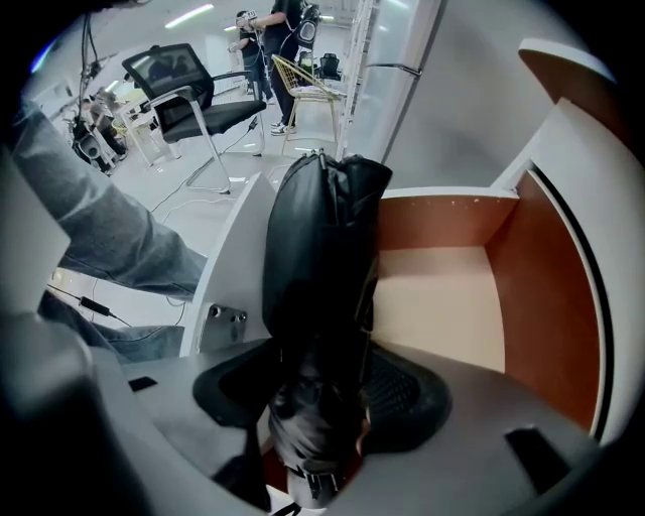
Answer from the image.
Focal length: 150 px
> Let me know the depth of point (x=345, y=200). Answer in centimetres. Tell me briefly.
Point (x=345, y=200) lies at roughly 7.2 cm from the camera.
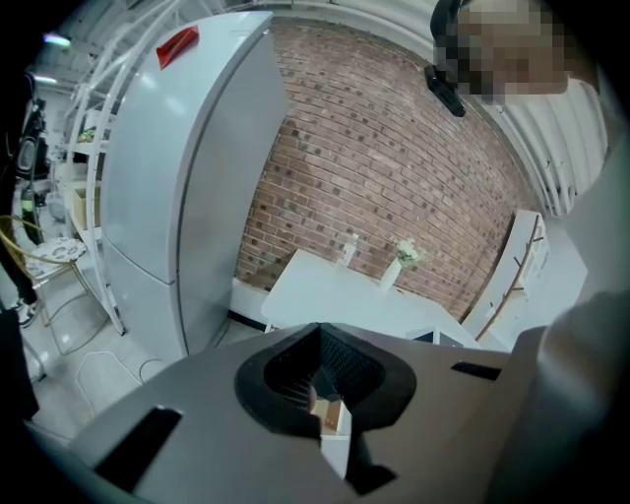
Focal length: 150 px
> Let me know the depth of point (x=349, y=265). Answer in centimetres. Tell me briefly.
Point (x=349, y=265) lies at roughly 94.1 cm from the camera.
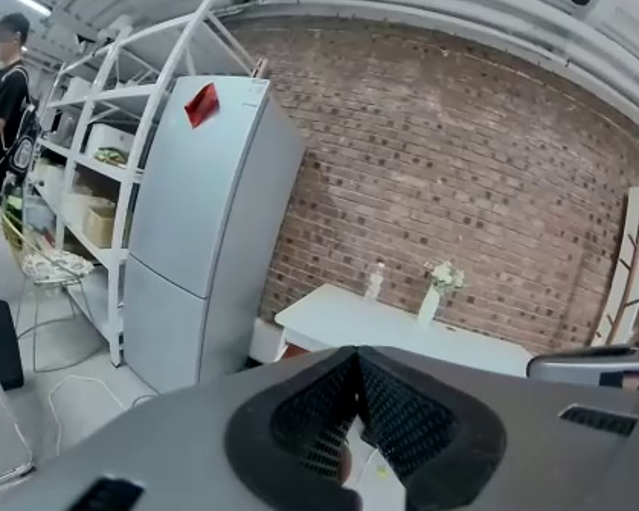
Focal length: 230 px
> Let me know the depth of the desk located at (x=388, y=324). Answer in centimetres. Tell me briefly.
The desk located at (x=388, y=324) lies at roughly 98.2 cm from the camera.
